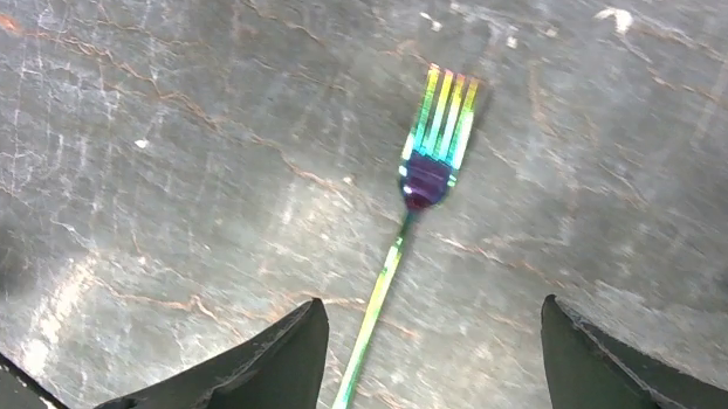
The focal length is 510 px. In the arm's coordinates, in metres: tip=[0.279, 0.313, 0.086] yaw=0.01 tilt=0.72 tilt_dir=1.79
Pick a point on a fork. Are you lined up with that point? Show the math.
Fork: at (432, 156)
Where the gripper would land if lowered straight down: (465, 259)
Error right in the image: about -0.015 m
Error up in the image: about 0.045 m
Image right, in the arm's axes = (cos(yaw), sin(yaw)) = (cos(0.01), sin(0.01)) = (1.000, 0.010)
Image up, in the arm's axes = (-sin(yaw), cos(yaw)) = (-0.010, 1.000)
Move = error right * image right + error up * image up = -0.015 * (1.000, 0.010) + 0.045 * (-0.010, 1.000) = (-0.015, 0.045) m
New position = tip + move = (0.279, 0.313) + (-0.015, 0.045) = (0.264, 0.358) m
Distance to move = sqrt((-0.015)^2 + 0.045^2) = 0.047 m
Lined up (within 0.02 m)? 0.047 >= 0.02, so no
